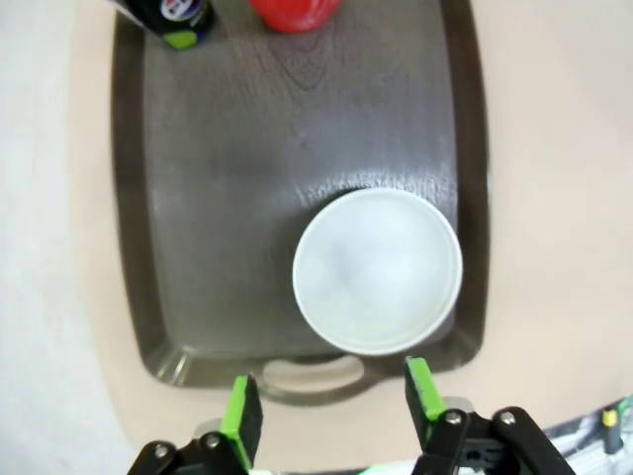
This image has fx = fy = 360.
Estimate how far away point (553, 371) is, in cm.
31.0
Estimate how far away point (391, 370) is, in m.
0.280
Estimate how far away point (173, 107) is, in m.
0.256
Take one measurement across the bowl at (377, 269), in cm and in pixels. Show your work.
Actual size ~ 11.4 cm
Edge pixels: (377, 188), (377, 355)
Size in pixels = 355 - 188 = 167 px
